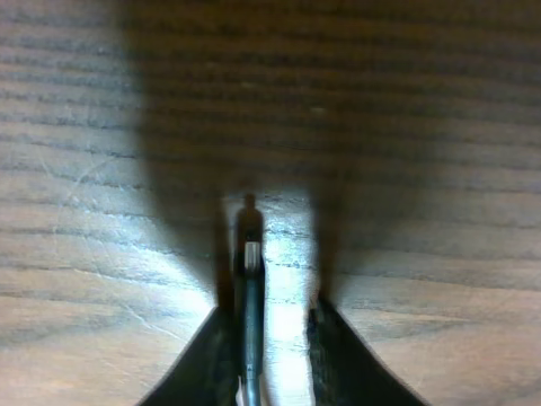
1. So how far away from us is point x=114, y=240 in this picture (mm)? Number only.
85
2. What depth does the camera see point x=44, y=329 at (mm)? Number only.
102
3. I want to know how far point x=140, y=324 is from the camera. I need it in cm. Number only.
10.1
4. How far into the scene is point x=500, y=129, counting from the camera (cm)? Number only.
7.1
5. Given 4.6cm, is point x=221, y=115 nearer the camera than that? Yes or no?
No
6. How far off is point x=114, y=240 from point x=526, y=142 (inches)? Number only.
3.5
